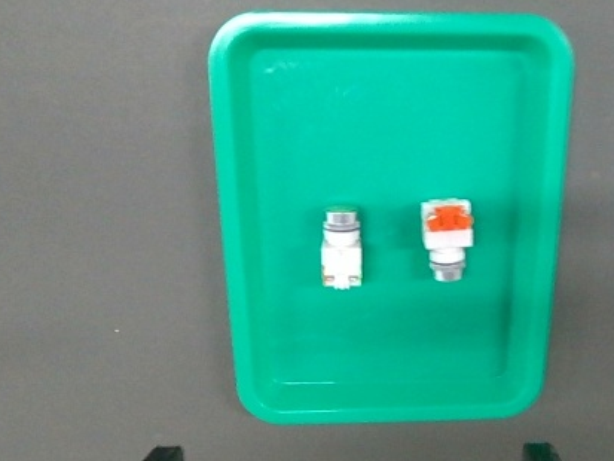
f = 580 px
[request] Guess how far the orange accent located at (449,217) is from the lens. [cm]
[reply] 45.2 cm
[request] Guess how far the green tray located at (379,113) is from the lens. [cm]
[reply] 45.2 cm
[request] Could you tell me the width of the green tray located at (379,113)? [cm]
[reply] 26.5 cm
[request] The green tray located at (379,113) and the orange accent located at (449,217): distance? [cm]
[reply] 9.8 cm
